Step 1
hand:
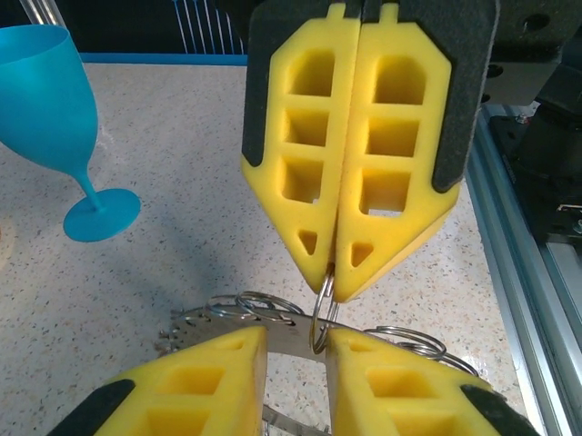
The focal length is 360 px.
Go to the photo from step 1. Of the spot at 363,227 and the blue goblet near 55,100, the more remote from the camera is the blue goblet near 55,100.
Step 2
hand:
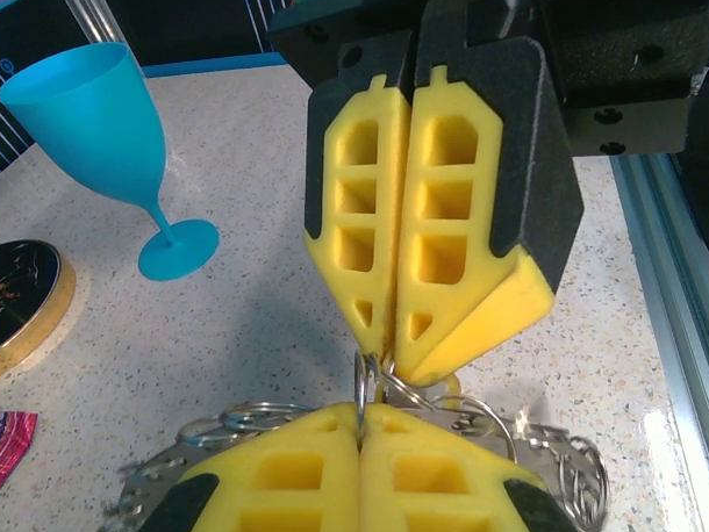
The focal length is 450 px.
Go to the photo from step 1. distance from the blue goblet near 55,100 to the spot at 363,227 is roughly 25.8cm
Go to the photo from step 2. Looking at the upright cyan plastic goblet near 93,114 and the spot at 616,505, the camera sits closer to the spot at 616,505.
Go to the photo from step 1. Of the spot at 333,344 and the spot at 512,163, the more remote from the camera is the spot at 512,163.
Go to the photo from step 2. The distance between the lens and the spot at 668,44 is 9.6cm.
